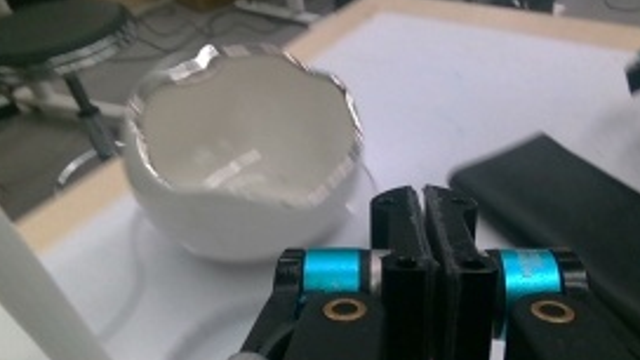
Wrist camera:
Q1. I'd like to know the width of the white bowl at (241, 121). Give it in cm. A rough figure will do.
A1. 12 cm

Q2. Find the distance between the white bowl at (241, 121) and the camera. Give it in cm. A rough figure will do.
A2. 33 cm

